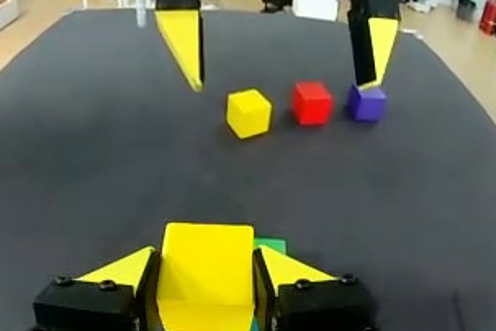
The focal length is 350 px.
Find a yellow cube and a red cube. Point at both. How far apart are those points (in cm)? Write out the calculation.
Yellow cube: pixel (249, 112), depth ≈ 30.7 cm
Red cube: pixel (311, 100), depth ≈ 32.5 cm
Offset in the image plane ≈ 6.3 cm
Depth offset = 32.5 - 30.7 = 1.8 cm
Distance = √(offset in the image plane² + depth offset²) = √(6.3² + 1.8²) = 6.6 cm
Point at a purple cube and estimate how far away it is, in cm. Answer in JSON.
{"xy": [365, 104], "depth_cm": 33.8}
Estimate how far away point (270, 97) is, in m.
0.38
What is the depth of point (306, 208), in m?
0.25
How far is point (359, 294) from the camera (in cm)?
7.1
